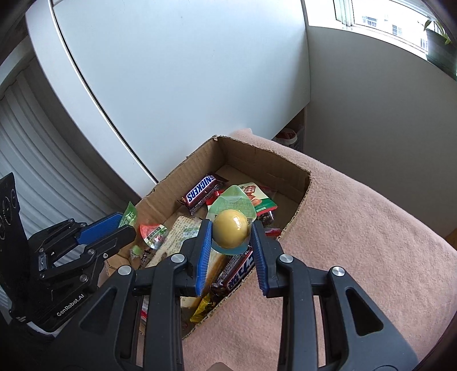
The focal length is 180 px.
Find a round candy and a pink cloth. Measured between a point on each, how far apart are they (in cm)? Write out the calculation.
Round candy: pixel (230, 231), depth ≈ 10.8 cm
Pink cloth: pixel (345, 224), depth ≈ 18.9 cm
Gap in the image plane ≈ 15.3 cm
Depth gap = 18.9 − 10.8 = 8.1 cm
Distance = √(gap in the image plane² + depth gap²) = √(15.3² + 8.1²) = 17.3 cm
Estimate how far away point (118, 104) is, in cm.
18.9
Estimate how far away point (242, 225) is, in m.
0.111
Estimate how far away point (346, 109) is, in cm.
49.5
